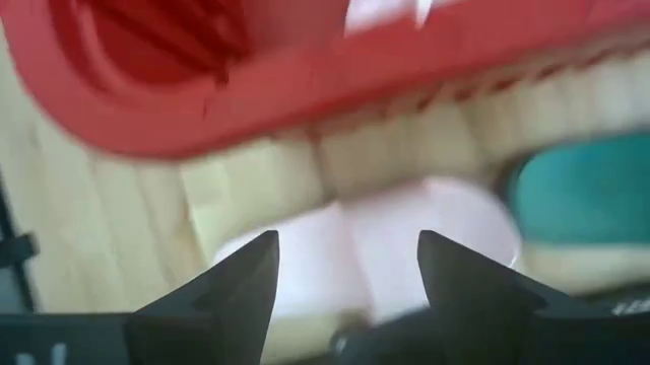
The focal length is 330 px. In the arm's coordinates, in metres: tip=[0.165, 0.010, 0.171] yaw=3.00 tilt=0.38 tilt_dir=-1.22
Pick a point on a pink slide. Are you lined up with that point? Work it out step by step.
Pink slide: at (386, 252)
Going straight down, the gripper lands at: (371, 204)
Gap right in the image ≈ 0.011 m
Gap up in the image ≈ -0.033 m
Image right, in the arm's axes = (cos(yaw), sin(yaw)) = (cos(3.00), sin(3.00)) = (-0.990, 0.141)
Image up, in the arm's axes = (-sin(yaw), cos(yaw)) = (-0.141, -0.990)
Move = gap right × image right + gap up × image up = 0.011 × (-0.990, 0.141) + (-0.033) × (-0.141, -0.990) = (-0.006, 0.034) m
Target = tip + move = (0.165, 0.010) + (-0.006, 0.034) = (0.159, 0.044) m
Length of the move = √((-0.006)² + 0.034²) = 0.035 m
Lined up (within 0.02 m)? 0.035 ≥ 0.02, so no
